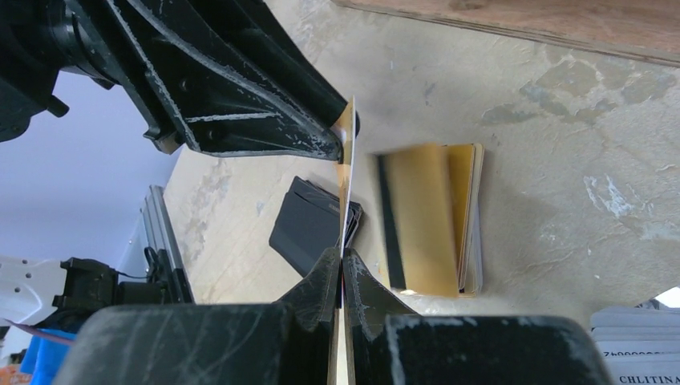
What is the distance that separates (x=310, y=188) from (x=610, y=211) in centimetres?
21.3

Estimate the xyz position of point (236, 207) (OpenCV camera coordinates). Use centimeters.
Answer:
(-14.0, 1.3, 44.5)

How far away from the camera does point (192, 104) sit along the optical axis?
0.577ft

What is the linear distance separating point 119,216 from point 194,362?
83.0cm

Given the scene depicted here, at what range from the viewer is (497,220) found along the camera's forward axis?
0.205 m

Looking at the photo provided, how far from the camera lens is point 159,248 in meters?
0.606

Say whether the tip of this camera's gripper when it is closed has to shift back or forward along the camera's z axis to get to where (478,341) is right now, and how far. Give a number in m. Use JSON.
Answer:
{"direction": "back", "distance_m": 0.117}

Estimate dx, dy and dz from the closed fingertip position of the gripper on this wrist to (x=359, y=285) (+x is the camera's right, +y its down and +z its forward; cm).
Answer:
(0.6, -0.1, -5.1)

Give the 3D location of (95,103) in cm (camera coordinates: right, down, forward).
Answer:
(-43.5, -16.3, 59.6)

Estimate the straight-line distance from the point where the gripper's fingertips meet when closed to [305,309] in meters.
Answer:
0.069

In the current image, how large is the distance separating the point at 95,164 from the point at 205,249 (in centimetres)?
34.7

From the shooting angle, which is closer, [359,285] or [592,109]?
[359,285]

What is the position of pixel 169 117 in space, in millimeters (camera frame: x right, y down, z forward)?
(-93, -42, 183)

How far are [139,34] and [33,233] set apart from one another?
72.8 cm

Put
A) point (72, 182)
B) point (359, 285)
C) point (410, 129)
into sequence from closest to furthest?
point (359, 285) → point (410, 129) → point (72, 182)

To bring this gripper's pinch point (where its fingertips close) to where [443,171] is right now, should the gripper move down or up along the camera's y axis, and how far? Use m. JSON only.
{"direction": "up", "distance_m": 0.042}

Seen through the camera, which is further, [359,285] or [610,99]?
[610,99]

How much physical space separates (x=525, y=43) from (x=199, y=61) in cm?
19.1

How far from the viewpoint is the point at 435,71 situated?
10.33 inches

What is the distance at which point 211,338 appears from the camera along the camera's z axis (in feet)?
0.103

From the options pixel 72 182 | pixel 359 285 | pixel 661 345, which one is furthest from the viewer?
pixel 72 182

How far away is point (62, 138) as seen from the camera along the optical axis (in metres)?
0.599

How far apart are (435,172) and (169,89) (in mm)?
153

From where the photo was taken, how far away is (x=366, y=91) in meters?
0.314

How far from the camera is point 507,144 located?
211 mm

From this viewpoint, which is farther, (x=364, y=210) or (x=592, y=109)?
(x=364, y=210)

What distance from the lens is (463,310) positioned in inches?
8.19
